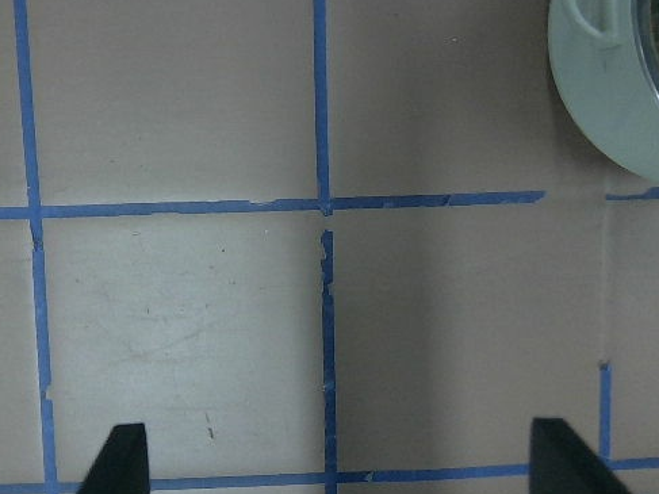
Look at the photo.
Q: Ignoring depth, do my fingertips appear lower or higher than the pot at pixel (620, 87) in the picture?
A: lower
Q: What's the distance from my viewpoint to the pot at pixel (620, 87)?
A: 41.5 cm
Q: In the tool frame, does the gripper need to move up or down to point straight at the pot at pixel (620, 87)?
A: up
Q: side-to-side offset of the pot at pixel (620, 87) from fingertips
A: right 21.0 cm
